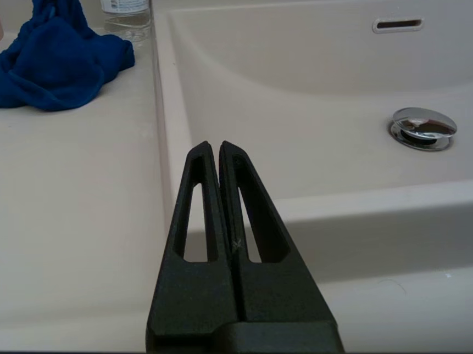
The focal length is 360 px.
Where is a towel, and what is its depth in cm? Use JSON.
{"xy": [56, 61], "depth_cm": 34.9}
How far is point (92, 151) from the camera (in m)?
0.298
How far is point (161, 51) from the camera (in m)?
0.326
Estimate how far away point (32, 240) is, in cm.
23.2
